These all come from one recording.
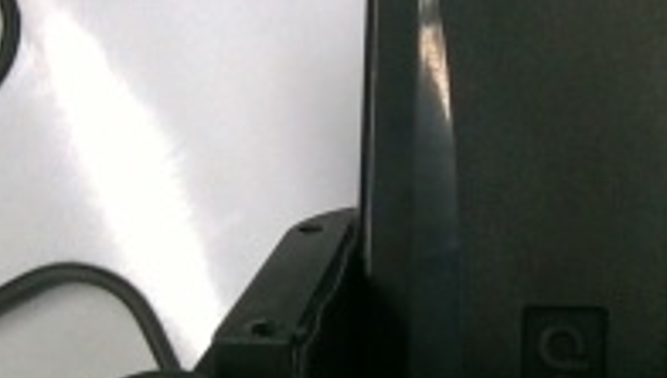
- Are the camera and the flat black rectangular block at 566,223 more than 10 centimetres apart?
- Nope.
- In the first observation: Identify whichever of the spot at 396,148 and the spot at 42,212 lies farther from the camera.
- The spot at 42,212.
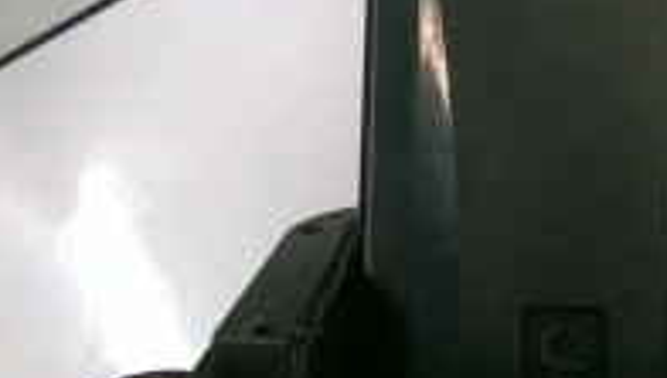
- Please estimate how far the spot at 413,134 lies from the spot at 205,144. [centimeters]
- 14 centimetres.
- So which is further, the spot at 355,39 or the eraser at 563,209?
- The spot at 355,39.
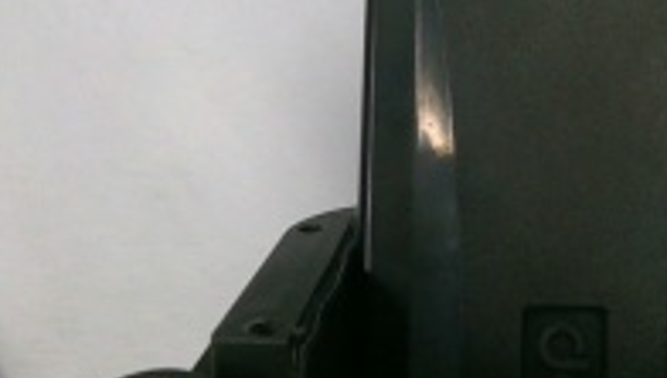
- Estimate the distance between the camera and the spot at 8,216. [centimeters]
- 17 centimetres.
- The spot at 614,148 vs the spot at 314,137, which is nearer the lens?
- The spot at 614,148.
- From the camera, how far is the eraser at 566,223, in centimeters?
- 7 centimetres.
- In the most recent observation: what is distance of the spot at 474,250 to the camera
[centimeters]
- 7 centimetres.
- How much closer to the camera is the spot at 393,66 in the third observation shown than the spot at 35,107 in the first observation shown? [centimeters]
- 8 centimetres.
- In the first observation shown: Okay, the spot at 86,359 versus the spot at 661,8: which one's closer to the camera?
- The spot at 661,8.
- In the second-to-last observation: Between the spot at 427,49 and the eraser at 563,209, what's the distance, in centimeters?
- 2 centimetres.
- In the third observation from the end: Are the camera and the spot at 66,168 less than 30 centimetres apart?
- Yep.
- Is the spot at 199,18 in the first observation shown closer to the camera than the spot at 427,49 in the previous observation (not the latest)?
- Nope.
